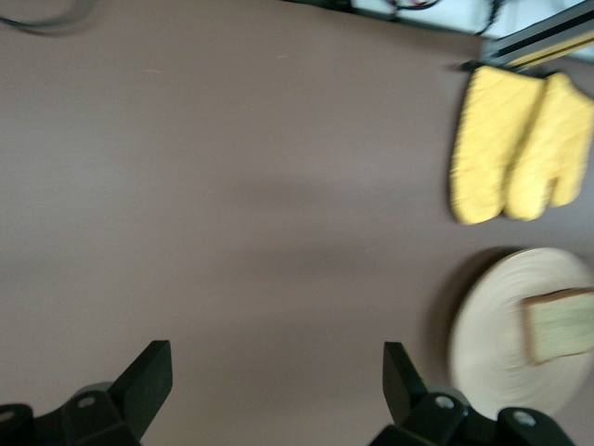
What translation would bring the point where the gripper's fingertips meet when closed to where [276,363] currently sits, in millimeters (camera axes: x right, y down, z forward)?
(-22, 124, 325)

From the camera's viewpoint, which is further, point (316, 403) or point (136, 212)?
point (316, 403)

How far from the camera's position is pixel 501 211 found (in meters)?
0.58

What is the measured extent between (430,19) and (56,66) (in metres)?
0.48

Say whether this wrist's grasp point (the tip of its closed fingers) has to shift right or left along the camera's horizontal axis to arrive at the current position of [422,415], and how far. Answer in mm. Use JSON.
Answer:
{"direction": "right", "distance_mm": 44}

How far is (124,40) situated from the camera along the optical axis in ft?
1.29

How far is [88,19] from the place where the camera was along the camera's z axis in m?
0.38

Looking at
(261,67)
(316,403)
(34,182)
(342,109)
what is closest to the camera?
(34,182)

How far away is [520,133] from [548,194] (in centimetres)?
12.6

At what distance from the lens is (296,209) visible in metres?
0.47

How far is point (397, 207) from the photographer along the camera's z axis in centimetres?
52.3

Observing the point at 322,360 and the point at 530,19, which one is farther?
the point at 530,19

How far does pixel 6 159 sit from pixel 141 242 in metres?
0.16

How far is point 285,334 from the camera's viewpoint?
48.9 centimetres

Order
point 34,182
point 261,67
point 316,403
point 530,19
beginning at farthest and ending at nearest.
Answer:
point 530,19
point 316,403
point 261,67
point 34,182

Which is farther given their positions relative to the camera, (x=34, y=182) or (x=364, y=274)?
(x=364, y=274)

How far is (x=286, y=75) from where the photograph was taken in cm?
45.3

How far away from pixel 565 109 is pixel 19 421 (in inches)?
28.22

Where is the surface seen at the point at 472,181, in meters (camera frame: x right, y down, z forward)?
(0.260, -0.068, 0.539)

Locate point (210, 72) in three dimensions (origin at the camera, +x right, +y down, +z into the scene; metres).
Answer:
(-0.107, -0.184, 0.425)

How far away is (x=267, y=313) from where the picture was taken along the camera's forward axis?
1.568 ft

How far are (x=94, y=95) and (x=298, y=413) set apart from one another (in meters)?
0.48

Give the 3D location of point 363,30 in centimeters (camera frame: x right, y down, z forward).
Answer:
(8.5, -26.2, 47.6)

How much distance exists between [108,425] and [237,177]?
371 mm

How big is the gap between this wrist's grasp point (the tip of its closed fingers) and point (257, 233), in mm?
306

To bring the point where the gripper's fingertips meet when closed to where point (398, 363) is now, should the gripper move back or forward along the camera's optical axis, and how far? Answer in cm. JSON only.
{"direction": "back", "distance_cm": 3.7}

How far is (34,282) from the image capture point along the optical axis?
0.39m
